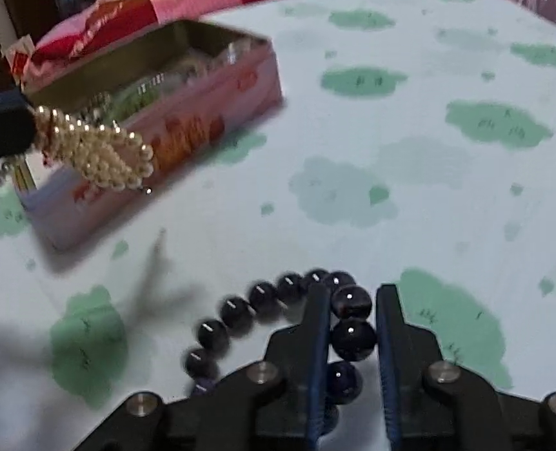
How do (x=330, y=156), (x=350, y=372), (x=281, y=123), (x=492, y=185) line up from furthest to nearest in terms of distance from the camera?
(x=281, y=123)
(x=330, y=156)
(x=492, y=185)
(x=350, y=372)

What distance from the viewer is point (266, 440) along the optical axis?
71 millimetres

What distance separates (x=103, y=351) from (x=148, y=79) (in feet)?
0.88

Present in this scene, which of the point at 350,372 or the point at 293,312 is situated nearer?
the point at 350,372

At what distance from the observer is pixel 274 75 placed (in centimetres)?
27.1

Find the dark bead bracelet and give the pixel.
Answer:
(257, 312)

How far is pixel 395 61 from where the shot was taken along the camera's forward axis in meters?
0.29

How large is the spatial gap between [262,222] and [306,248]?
0.03 meters

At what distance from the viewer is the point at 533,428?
0.195 feet

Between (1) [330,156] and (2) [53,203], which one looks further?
(1) [330,156]

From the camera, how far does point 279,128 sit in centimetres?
26.1

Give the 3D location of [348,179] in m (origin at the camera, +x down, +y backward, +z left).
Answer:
(-0.026, -0.217, -0.039)

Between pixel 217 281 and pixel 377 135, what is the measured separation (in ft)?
0.43

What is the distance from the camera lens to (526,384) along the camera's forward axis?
12.0 centimetres

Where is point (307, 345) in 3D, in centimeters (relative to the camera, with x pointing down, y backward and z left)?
(2.9, -9.3, -0.7)

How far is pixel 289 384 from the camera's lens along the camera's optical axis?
3.22 inches

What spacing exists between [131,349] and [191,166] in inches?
4.95

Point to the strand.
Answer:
[102,154]

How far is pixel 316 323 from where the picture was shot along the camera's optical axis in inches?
3.98
